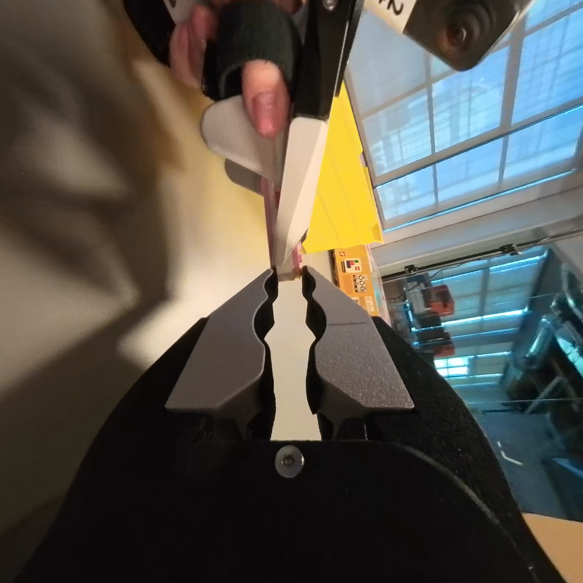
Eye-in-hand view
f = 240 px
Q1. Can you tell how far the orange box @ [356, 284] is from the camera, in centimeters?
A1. 43.6

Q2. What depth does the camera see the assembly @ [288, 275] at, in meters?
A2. 0.136

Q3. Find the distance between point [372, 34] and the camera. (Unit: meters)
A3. 2.056

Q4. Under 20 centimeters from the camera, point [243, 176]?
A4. yes

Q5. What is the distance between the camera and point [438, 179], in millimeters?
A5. 2964

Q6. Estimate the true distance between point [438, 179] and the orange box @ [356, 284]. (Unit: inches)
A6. 130.4

